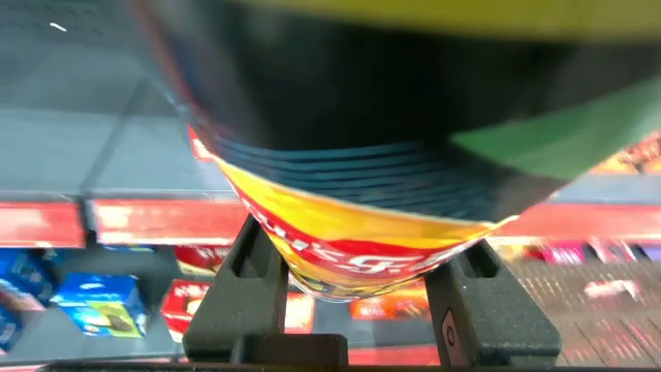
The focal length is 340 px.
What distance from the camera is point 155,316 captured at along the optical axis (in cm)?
60.6

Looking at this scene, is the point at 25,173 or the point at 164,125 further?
the point at 164,125

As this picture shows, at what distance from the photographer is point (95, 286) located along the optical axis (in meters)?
0.51

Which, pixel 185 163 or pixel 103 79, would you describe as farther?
pixel 103 79

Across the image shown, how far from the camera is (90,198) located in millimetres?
287

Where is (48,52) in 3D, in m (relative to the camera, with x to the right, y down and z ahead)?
(-0.357, -0.169, 0.425)

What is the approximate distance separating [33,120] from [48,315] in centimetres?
41.2

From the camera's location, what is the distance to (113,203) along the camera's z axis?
0.29 meters

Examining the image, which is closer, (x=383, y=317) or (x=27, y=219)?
(x=27, y=219)

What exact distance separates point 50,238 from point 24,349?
1.332ft

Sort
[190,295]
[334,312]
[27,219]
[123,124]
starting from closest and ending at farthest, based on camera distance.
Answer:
[27,219], [123,124], [190,295], [334,312]

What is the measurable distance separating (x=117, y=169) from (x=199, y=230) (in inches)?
3.79

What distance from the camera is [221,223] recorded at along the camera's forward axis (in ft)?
0.99

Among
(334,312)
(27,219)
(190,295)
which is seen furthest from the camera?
(334,312)

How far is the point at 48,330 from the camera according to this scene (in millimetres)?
560

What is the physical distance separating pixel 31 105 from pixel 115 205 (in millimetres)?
181

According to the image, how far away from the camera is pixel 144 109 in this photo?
380 millimetres

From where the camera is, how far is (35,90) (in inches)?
14.87

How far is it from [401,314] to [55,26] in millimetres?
680

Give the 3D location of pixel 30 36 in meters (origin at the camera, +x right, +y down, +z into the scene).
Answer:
(-0.366, -0.182, 0.411)

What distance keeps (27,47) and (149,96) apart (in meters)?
0.18

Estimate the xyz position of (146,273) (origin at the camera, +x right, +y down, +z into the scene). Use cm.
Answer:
(-35.8, 17.2, 65.7)

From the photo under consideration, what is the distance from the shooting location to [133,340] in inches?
22.84
